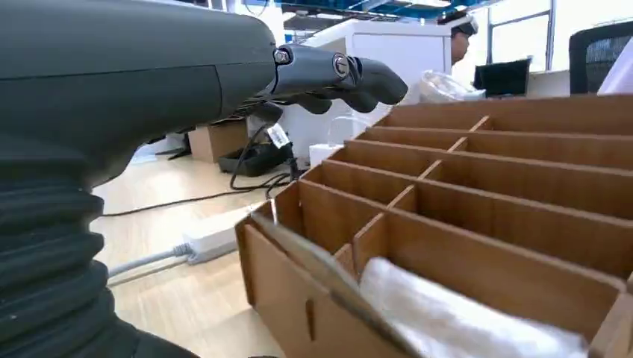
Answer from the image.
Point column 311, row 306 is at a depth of 15.5cm.
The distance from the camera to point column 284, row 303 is 18.8cm.
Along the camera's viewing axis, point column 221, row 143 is 97.1cm out.
